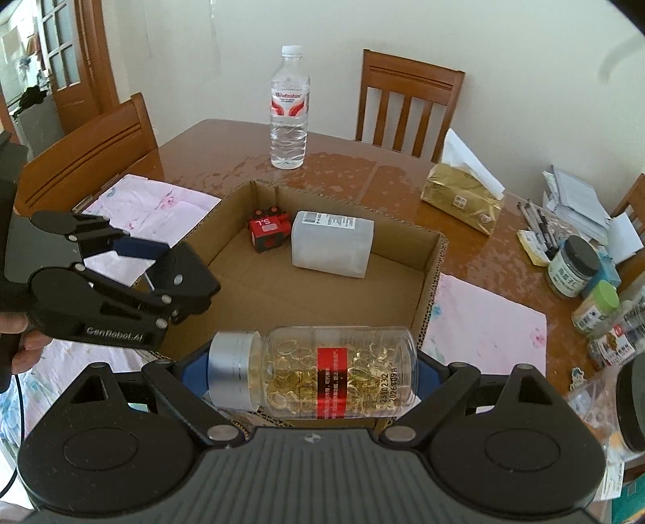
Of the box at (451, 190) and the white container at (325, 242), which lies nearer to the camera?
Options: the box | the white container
the white container
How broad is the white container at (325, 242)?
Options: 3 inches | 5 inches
3 inches
